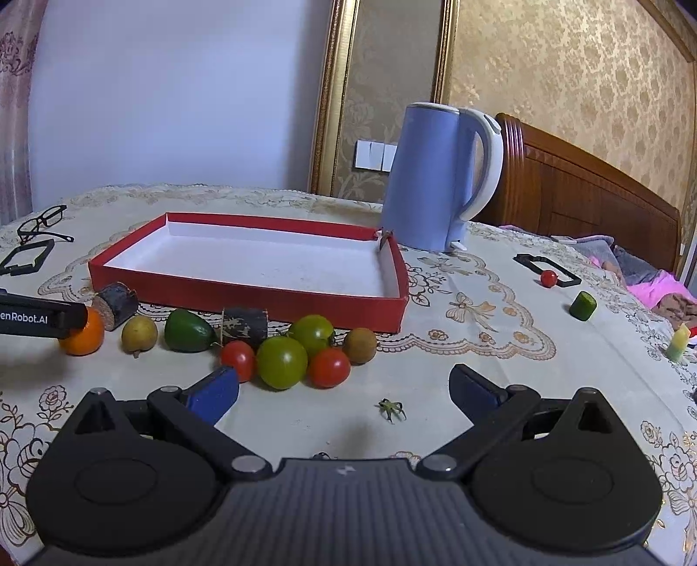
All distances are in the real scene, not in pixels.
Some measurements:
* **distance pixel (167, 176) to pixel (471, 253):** 98.8 centimetres.
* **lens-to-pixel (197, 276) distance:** 32.3 centimetres.
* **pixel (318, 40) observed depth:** 82.6 centimetres.
